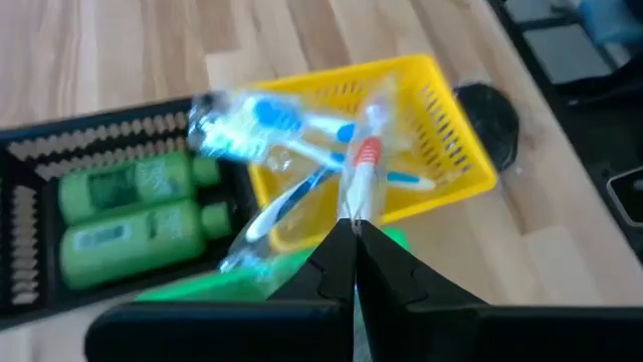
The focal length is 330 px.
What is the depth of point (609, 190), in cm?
28.4
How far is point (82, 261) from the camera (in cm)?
19.1
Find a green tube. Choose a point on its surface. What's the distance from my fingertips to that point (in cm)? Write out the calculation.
Where the fingertips would meet: pixel (353, 240), depth ≈ 11.0 cm
Green tube: pixel (124, 186), depth ≈ 21.2 cm
Forward = object depth - fingertip depth = 21.2 - 11.0 = 10.2 cm
Right of the fingertips ≈ -14.1 cm
Down from the fingertips ≈ -1.7 cm
Distance = sqrt(forward^2 + right^2 + down^2) = sqrt(10.2^2 + (-14.1)^2 + (-1.7)^2) = 17.5 cm
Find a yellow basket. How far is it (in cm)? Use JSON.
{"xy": [447, 154], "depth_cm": 24.6}
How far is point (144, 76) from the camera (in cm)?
27.6
